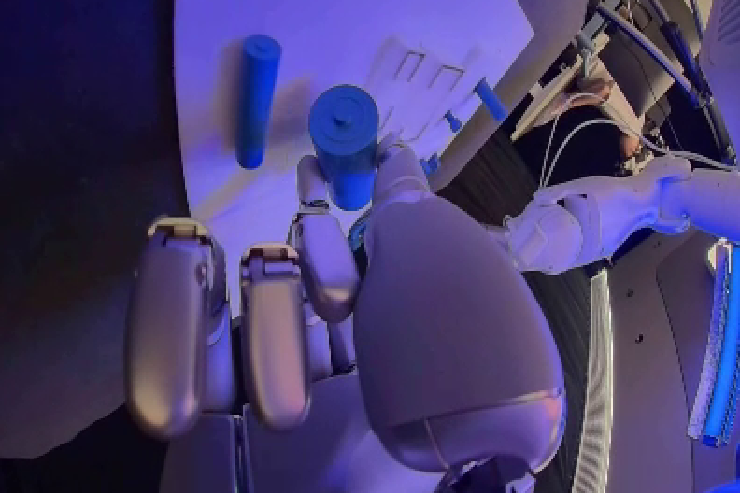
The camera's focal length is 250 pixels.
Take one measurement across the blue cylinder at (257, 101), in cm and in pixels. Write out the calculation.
Actual span ≈ 4.9 cm
Edges: (251, 169), (263, 37)
Span in pixels = √((263 - 251)² + (169 - 37)²) = 133 px
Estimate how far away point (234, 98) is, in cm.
9.3
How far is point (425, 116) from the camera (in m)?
0.20
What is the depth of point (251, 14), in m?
0.07
